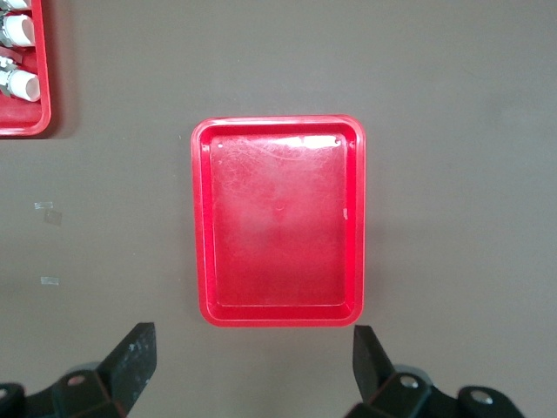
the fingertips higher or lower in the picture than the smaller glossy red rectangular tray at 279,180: Lower
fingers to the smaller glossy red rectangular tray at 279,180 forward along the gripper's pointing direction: 39.1 centimeters
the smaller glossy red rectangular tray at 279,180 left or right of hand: Right
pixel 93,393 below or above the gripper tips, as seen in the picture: Below
